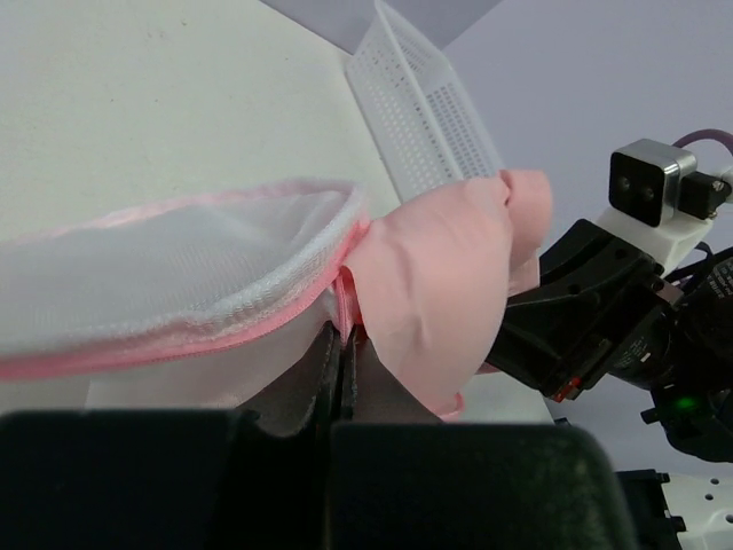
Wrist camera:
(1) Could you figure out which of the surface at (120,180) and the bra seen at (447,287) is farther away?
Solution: surface at (120,180)
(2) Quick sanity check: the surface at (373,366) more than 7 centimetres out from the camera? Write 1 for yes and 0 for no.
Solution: 1
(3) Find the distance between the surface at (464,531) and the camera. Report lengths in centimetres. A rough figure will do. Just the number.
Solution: 3
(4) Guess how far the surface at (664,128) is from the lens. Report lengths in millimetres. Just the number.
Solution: 663
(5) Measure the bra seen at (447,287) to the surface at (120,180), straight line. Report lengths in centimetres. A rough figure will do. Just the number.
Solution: 26
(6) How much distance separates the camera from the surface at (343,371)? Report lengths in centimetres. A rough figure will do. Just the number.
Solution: 10
